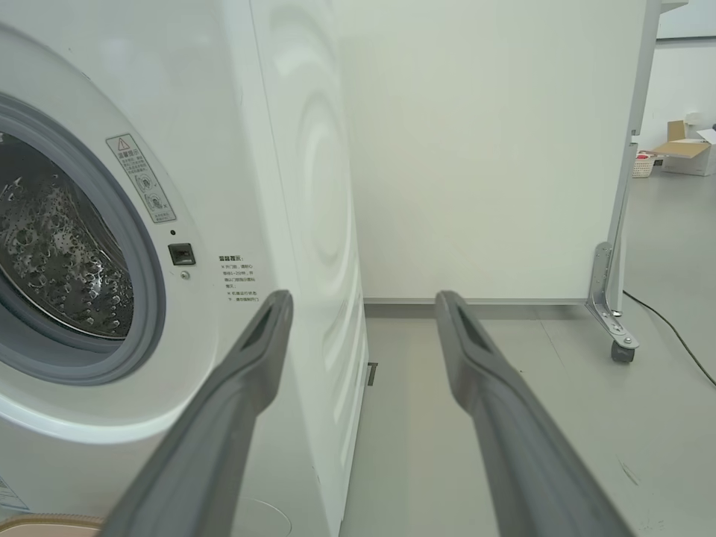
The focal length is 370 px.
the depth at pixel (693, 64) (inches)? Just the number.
126.9

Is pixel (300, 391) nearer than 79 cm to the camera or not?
yes

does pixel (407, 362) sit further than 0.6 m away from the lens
yes

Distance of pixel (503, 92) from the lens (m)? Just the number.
0.851

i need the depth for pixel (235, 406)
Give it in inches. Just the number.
2.7

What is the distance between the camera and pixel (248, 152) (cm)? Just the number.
28.8

